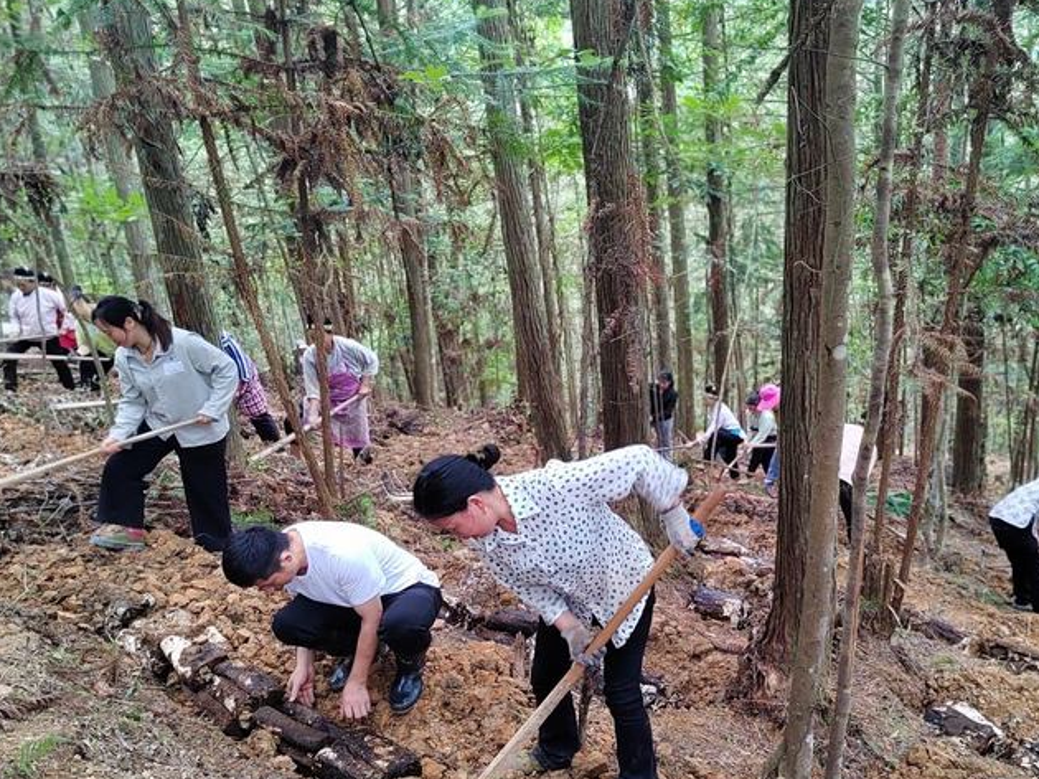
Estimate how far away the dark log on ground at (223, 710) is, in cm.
352.3
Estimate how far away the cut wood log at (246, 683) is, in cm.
359.2
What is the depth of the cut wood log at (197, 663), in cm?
375.0
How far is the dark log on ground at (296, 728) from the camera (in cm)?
336.1
